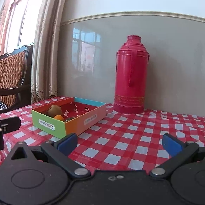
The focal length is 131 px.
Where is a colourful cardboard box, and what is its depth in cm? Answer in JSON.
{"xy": [53, 122], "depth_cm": 31.5}
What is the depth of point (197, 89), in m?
0.605
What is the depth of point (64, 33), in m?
0.788
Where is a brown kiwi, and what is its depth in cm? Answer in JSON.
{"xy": [55, 110], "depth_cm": 41.5}
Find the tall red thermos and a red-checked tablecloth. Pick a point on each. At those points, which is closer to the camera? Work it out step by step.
Tall red thermos: pixel (130, 75), depth ≈ 52.3 cm
Red-checked tablecloth: pixel (141, 133), depth ≈ 40.9 cm
Comparison: 40.9 < 52.3
Closer to the camera: red-checked tablecloth
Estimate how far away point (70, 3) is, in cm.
73.7
